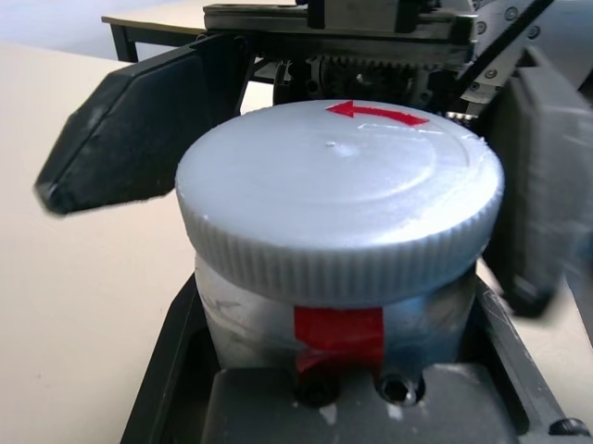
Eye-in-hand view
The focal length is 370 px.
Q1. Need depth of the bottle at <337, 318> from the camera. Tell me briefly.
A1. The depth of the bottle at <337, 318> is 6.0 cm.

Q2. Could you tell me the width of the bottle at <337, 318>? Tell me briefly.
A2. The physical width of the bottle at <337, 318> comes out to 5.2 cm.

